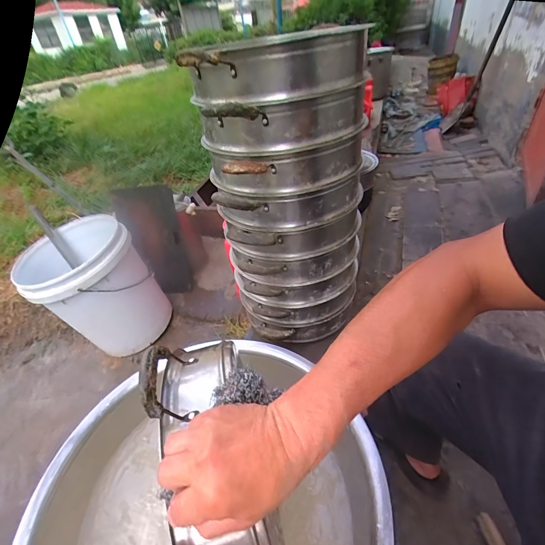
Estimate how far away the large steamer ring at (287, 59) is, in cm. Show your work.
Opposite edges: (177, 64), (368, 37)
Real size ≈ 31.6 cm
Apparent size = √((368 - 177)² + (64 - 37)²) = 193 px
Focal length ≈ 310 px
Distance from the camera = focal length × real size / apparent size = 310 × 31.6 / 193 = 50.8 cm
